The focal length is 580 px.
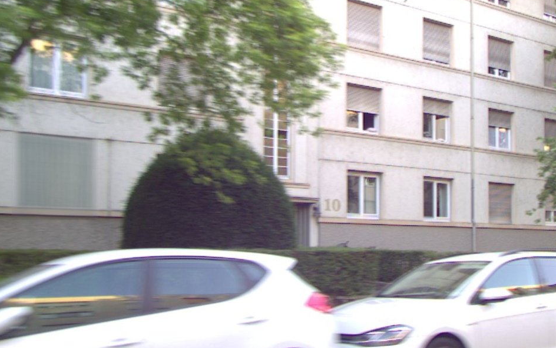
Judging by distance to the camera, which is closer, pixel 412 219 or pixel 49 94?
pixel 49 94

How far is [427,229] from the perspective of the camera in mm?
22310

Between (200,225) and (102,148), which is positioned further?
(102,148)

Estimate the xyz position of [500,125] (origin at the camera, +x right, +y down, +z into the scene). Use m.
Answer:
(9.79, -2.03, 25.21)

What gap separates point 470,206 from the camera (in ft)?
76.8

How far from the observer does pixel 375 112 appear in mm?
21928

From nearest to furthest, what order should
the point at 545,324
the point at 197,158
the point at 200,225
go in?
the point at 545,324, the point at 197,158, the point at 200,225

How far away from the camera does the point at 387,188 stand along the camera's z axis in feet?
70.9

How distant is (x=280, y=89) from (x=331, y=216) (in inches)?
442

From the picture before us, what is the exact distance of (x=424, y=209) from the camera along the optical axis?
83.4 ft

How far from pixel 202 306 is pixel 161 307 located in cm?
31

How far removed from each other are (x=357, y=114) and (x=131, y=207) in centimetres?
1118

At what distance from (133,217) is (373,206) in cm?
1132

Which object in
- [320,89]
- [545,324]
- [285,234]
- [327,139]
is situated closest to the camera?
[545,324]

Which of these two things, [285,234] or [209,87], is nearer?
[209,87]

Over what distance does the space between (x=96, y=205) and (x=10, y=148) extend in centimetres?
258

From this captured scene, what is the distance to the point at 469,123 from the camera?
2371 centimetres

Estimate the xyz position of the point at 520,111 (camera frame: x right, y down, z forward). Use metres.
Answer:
(10.71, -2.64, 25.34)

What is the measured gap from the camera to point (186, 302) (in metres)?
4.35

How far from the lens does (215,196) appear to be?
11.9 metres

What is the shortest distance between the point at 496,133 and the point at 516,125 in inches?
39.5

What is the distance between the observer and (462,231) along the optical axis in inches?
912

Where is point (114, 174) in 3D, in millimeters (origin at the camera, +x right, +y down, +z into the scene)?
(-4699, 46, 17135)
